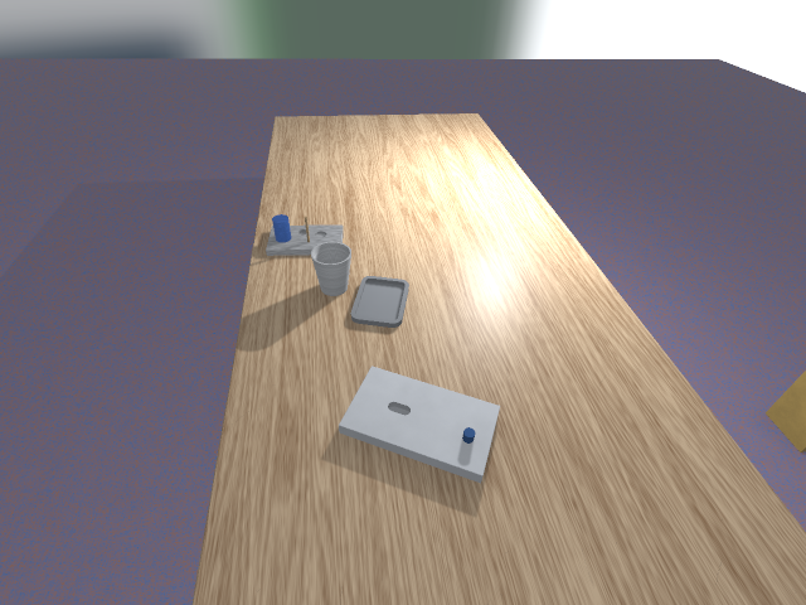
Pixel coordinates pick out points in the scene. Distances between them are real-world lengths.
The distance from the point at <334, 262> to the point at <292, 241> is 0.137 m.
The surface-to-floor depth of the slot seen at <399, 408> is 0.010 m.
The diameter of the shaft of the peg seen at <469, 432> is 0.014 m.
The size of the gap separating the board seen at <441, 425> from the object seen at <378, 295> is 0.100 m.
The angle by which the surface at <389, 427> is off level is 0 degrees.
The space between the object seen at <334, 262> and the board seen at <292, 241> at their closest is 0.076 m.
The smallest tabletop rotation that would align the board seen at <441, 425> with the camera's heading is 72 degrees.
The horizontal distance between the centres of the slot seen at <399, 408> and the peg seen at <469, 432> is 0.097 m.
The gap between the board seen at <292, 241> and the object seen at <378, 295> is 0.096 m.
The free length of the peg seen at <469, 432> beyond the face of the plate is 0.013 m.
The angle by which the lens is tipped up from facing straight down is 49 degrees.
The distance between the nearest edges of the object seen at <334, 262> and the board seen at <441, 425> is 0.182 m.
